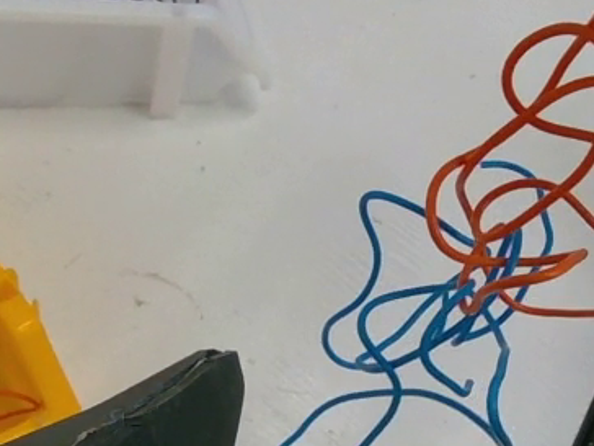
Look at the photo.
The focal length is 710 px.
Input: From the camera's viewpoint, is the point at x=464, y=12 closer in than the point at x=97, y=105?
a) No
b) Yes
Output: a)
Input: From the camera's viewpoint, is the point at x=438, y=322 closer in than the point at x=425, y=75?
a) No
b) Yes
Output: b)
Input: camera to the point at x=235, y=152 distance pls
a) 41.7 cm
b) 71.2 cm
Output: a)
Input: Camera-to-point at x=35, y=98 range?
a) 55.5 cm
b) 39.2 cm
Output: b)
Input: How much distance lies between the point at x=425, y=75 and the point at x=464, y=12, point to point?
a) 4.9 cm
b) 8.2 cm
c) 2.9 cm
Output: b)
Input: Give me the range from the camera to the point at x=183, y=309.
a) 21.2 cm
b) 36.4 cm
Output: b)
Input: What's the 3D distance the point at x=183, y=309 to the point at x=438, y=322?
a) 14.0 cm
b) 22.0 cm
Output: a)
